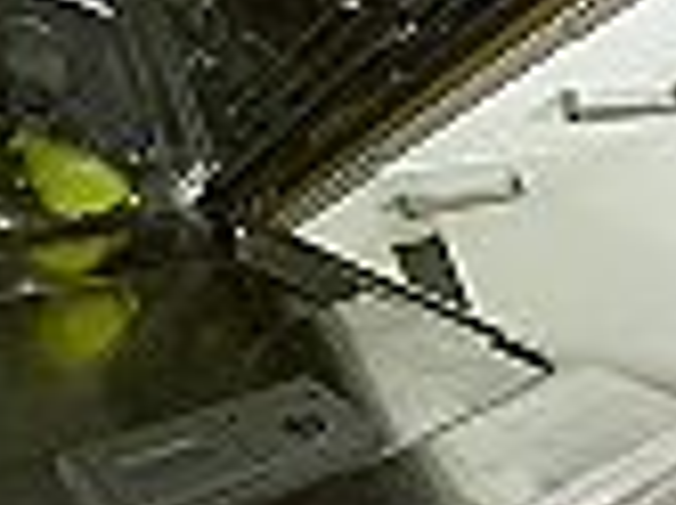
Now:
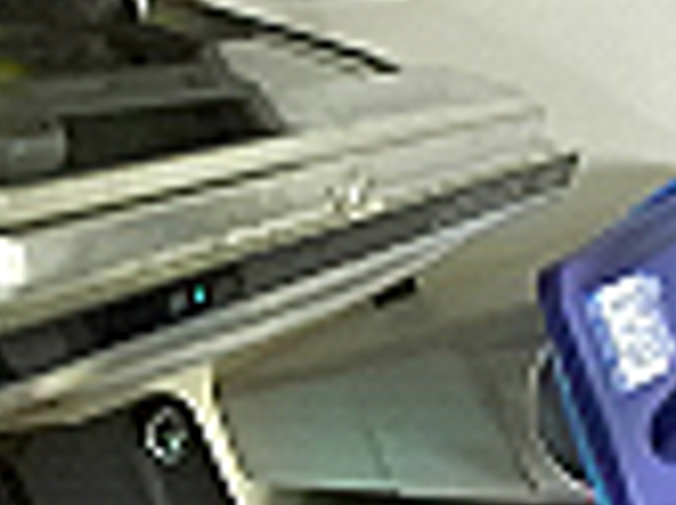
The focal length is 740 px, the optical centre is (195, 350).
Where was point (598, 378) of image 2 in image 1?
out of view
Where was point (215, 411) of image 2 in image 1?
out of view
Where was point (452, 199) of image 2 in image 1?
out of view
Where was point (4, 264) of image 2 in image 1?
out of view
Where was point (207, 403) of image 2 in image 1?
out of view
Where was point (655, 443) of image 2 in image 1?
out of view
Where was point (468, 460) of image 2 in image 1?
out of view
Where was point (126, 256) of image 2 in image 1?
out of view
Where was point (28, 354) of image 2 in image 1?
out of view
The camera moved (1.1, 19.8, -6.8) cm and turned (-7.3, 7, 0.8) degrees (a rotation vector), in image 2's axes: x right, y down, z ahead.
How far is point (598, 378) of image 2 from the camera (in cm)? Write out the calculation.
In image 1: out of view, so can't triangulate
Depth ≈ 72.7 cm
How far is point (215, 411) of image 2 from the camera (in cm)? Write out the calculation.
In image 1: out of view, so can't triangulate
Depth ≈ 124.9 cm
